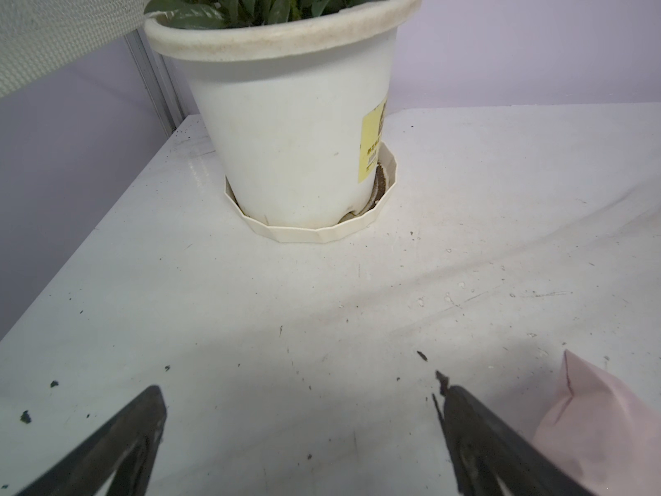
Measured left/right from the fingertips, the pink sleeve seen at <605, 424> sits 11.3cm to the right.
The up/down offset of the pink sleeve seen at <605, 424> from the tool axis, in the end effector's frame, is 1.7cm down.
